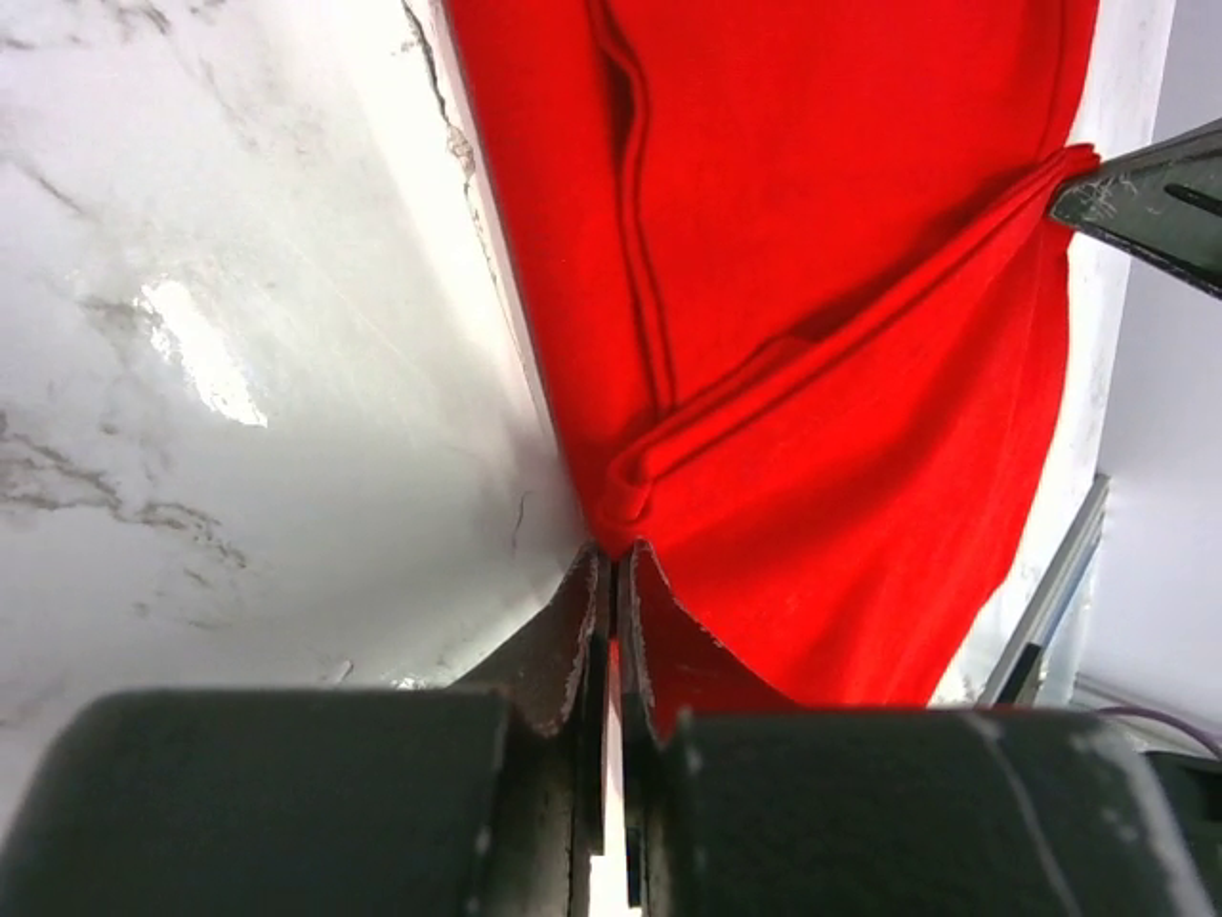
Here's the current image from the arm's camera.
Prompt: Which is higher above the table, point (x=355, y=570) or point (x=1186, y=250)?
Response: It's point (x=1186, y=250).

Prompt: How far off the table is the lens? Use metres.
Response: The camera is at 0.102 m.

